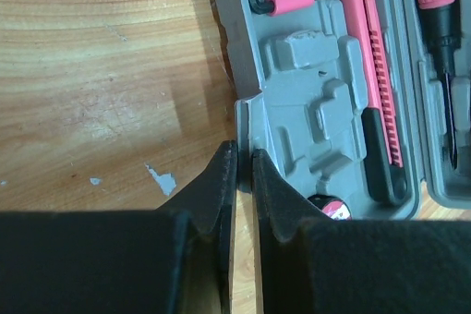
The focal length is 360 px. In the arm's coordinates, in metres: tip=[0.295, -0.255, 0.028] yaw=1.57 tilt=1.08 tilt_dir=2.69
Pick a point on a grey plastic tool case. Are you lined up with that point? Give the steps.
Grey plastic tool case: pixel (295, 60)
Spot straight below the gripper: (216, 150)
Gap right in the picture ≈ 0.027 m
Gap up in the picture ≈ 0.042 m
Picture right, in the arm's axes = (cos(yaw), sin(yaw)) = (cos(1.57), sin(1.57)) = (0.001, 1.000)
Picture up, in the arm's axes = (-sin(yaw), cos(yaw)) = (-1.000, 0.001)
Move = gap right · picture right + gap up · picture up = 0.027 · (0.001, 1.000) + 0.042 · (-1.000, 0.001) = (-0.042, 0.027) m
New position = tip + move = (0.295, -0.255) + (-0.042, 0.027) = (0.253, -0.228) m
Length of the move = √((-0.042)² + 0.027²) = 0.050 m
Lined up (within 0.02 m)? 0.050 ≥ 0.02, so no
